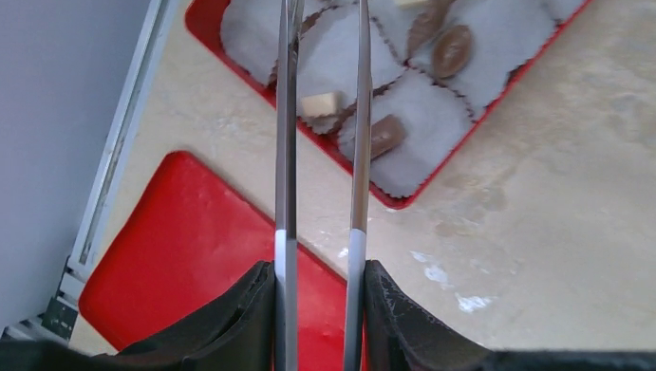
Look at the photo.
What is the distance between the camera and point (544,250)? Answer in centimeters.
roughly 29.4 centimeters
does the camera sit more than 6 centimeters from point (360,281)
yes
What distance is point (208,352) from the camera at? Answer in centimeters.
roughly 6.8 centimeters
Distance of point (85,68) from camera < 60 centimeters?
yes
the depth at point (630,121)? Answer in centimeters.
roughly 27.2 centimeters
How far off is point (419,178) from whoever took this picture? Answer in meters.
roughly 0.303 meters
